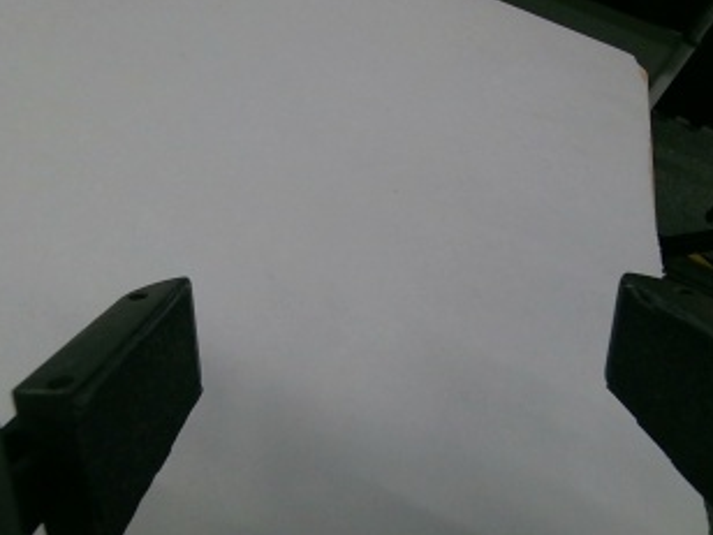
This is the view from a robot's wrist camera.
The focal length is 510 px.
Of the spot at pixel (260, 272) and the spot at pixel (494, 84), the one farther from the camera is the spot at pixel (494, 84).
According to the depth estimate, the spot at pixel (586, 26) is 155cm from the camera.
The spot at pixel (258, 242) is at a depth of 17cm.
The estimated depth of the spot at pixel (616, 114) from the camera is 32cm.
